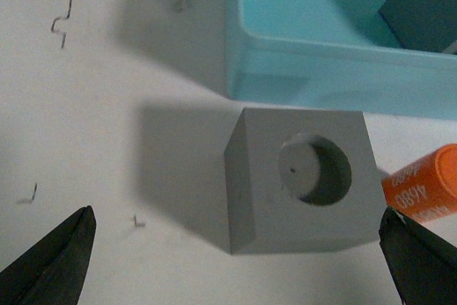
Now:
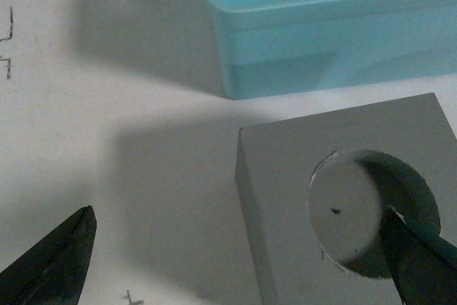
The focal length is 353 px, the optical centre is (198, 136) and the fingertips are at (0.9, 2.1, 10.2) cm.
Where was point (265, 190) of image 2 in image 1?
[254, 145]
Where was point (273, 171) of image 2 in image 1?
[260, 136]
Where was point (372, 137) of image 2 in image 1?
[322, 129]
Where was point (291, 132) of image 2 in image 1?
[274, 116]
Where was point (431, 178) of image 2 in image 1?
[351, 157]
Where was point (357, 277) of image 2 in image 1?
[300, 201]
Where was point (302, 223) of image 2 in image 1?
[273, 168]
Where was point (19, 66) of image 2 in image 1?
[72, 41]
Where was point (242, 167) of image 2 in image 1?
[238, 133]
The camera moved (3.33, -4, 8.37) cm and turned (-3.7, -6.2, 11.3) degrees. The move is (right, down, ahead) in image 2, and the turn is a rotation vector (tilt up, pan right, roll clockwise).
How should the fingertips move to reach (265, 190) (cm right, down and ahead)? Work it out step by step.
Match in image 1: (254, 145)
Lens distortion: small
Corrected for the turn = (254, 145) rotated by (3.7, 6.2, -11.3) degrees = (292, 107)
Shift in y = 107 - 190 = -83 px
Pixels from centre = 107 - 136 = -29 px
Depth = (focal length · move down - pixels from centre · move ahead) / shift = (353 · (-4) - (-29) · 8.37) / (-83) = (-1412 - (-242.73)) / (-83) = -1169.27 / (-83) = 14.1 cm
Right of the camera = (x - centre x) · depth / focal length = (265 - 198) · 14.1 / 353 = 2.7 cm
Down from the camera = (y - centre y) · depth / focal length = (190 - 136) · 14.1 / 353 = 2.2 cm
Offset = (right, down, depth) - fingertips = (2.7, 2.2, 14.1) - (0.9, 2.1, 10.2) = (1.8, 0.1, 3.9) cm
Between the fingers? no
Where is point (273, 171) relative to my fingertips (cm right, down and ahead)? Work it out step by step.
Match in image 1: (260, 136)
Lens distortion: small
Corrected for the turn = (260, 136) rotated by (3.7, 6.2, -11.3) degrees = (297, 97)
Shift in y = 97 - 171 = -74 px
Pixels from centre = 97 - 136 = -39 px
Depth = (focal length · move down - pixels from centre · move ahead) / shift = (353 · (-4) - (-39) · 8.37) / (-74) = (-1412 - (-326.43)) / (-74) = -1085.57 / (-74) = 14.7 cm
Right of the camera = (x - centre x) · depth / focal length = (273 - 198) · 14.7 / 353 = 3.1 cm
Down from the camera = (y - centre y) · depth / focal length = (171 - 136) · 14.7 / 353 = 1.5 cm
Offset = (right, down, depth) - fingertips = (3.1, 1.5, 14.7) - (0.9, 2.1, 10.2) = (2.2, -0.6, 4.5) cm
Between the fingers? no
